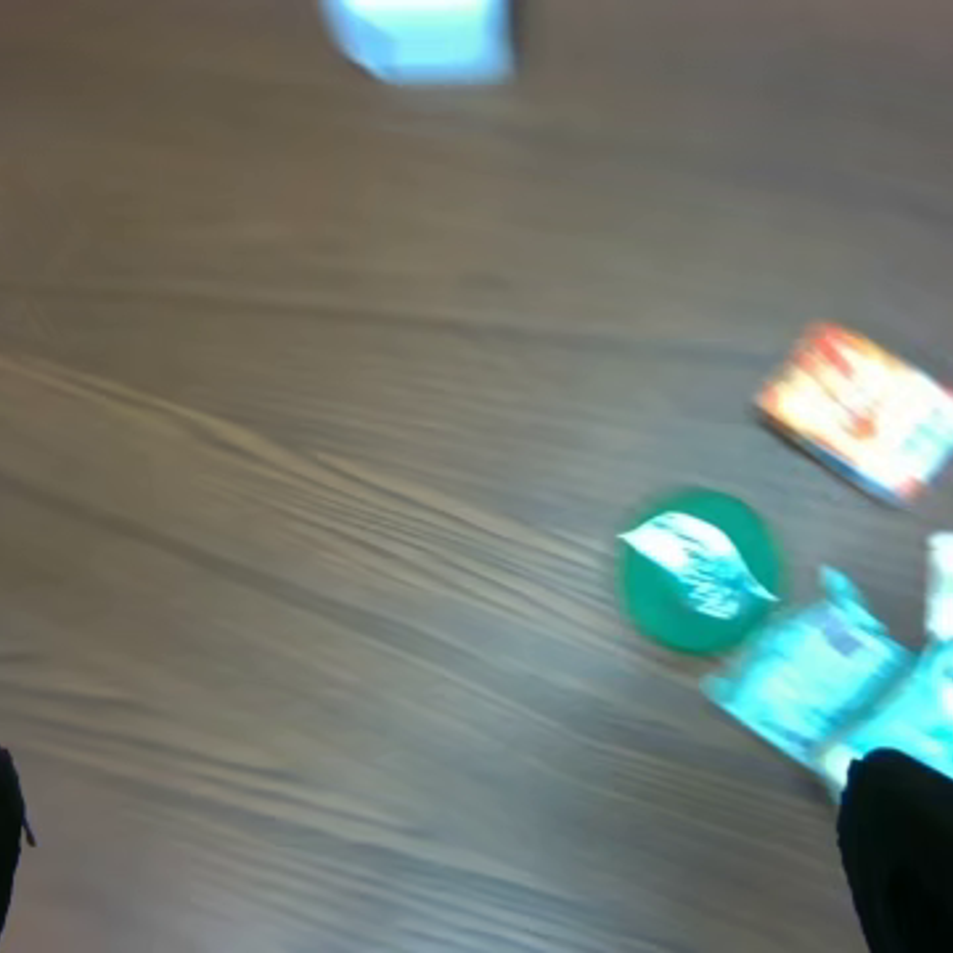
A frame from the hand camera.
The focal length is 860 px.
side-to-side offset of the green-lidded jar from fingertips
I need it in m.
Right: 0.101 metres.

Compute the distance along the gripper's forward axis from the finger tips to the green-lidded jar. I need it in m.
0.217 metres.

